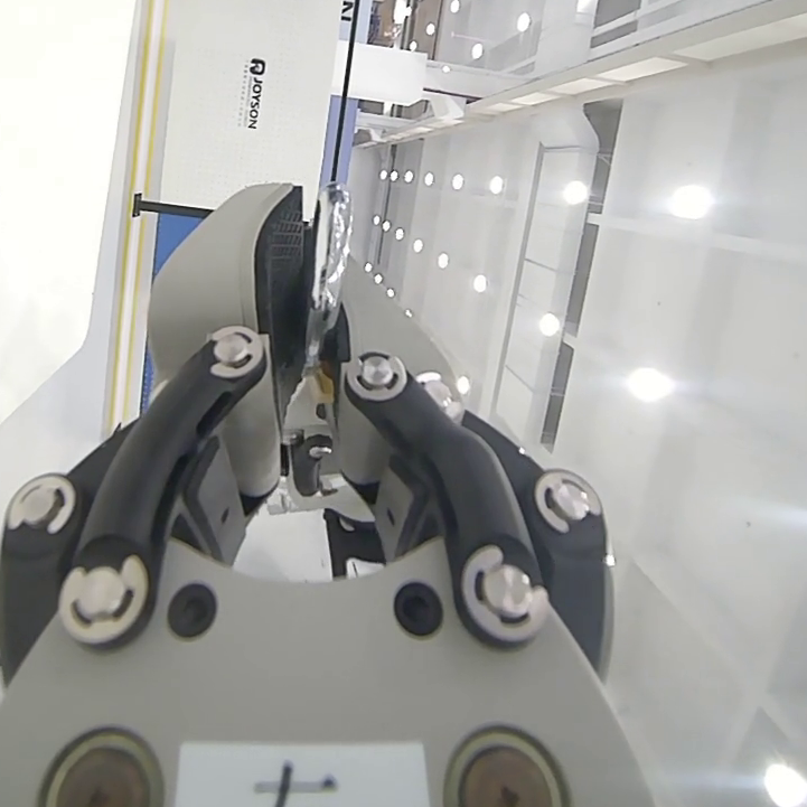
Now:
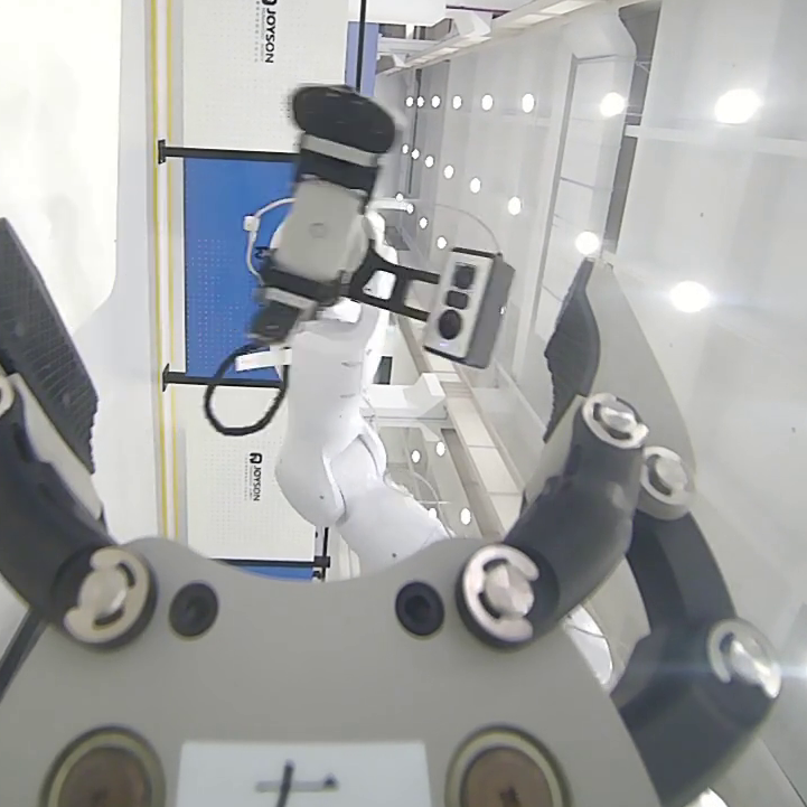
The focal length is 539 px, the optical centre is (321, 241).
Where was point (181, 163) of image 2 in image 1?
[155, 218]
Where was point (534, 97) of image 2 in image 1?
[502, 180]
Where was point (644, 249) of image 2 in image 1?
[603, 333]
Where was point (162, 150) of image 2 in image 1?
[138, 204]
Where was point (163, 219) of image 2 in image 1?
[132, 272]
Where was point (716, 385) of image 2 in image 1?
[673, 474]
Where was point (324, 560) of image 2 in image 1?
hidden
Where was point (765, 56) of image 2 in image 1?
[718, 157]
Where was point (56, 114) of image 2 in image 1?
[53, 169]
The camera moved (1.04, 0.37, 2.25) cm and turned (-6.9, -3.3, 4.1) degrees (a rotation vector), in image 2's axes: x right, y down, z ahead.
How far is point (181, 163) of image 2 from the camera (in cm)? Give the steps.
In image 1: (155, 218)
Lens distortion: small
Without the rotation = (155, 218) rotated by (6.9, 3.3, -4.1) degrees = (183, 164)
Disparity in x = 183 - 181 = 2 px, too small to triangulate
Estimated depth ≈ 320.5 cm
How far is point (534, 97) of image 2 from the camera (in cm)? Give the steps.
In image 1: (502, 180)
Lens distortion: small
Without the rotation = (502, 180) rotated by (6.9, 3.3, -4.1) degrees = (534, 96)
Disparity in y = 96 - 97 = -1 px, too small to triangulate
Estimated depth ≈ 1023.6 cm
